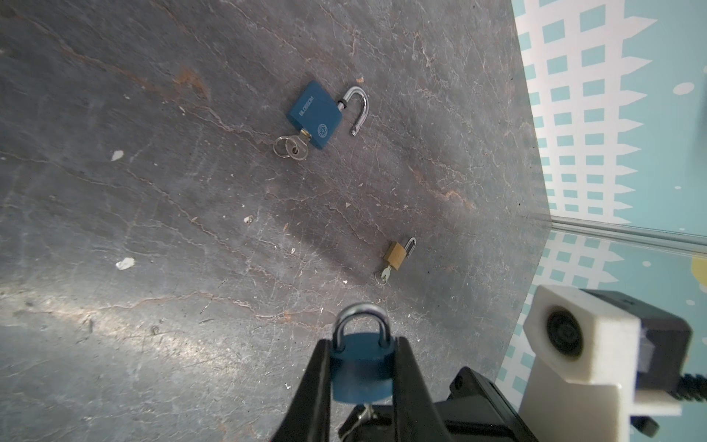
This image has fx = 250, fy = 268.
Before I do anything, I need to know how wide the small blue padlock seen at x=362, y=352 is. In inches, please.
0.8 inches
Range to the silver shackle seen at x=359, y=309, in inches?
3.5 inches
